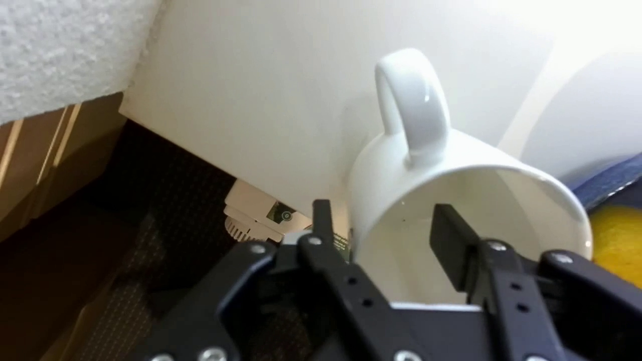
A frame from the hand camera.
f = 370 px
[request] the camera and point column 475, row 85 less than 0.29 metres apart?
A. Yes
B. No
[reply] A
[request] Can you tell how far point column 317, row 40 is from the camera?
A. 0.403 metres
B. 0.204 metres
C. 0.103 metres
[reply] B
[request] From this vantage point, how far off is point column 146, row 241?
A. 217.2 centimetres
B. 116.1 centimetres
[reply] B
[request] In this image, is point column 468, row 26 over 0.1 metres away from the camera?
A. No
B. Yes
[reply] B
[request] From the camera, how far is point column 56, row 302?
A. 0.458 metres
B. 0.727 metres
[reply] B
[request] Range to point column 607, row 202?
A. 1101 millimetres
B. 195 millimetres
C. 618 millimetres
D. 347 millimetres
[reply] B
